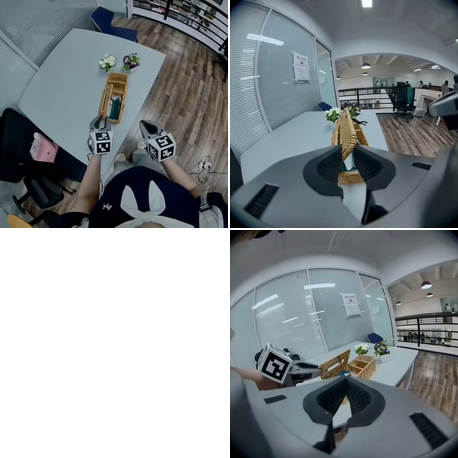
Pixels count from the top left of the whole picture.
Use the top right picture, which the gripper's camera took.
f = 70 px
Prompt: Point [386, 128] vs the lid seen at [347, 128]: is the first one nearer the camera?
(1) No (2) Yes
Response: (1)

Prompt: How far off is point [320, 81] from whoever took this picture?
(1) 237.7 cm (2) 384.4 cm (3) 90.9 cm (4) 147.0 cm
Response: (4)

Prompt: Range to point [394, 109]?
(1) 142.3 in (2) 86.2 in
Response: (2)

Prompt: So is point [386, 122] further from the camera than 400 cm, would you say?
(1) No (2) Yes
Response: (1)

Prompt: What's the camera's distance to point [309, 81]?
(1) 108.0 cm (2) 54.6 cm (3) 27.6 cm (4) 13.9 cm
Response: (1)

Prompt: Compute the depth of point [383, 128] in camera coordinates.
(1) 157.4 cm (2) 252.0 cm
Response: (1)

